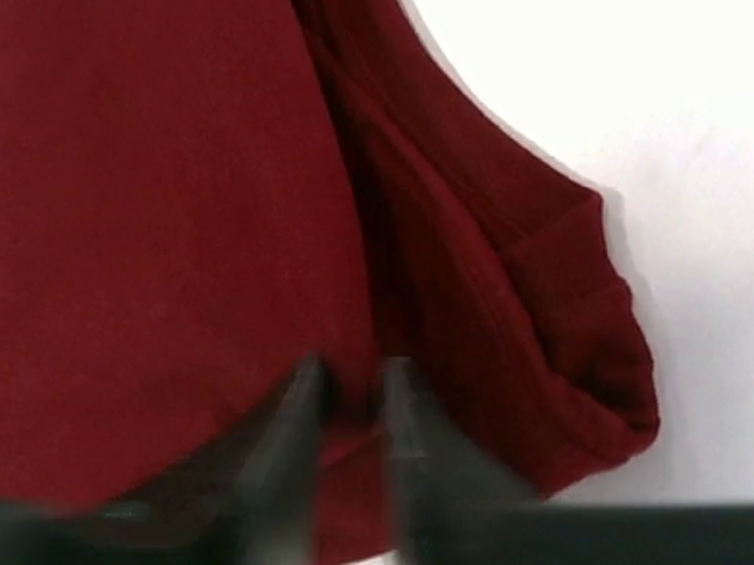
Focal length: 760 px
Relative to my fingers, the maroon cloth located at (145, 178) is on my left.
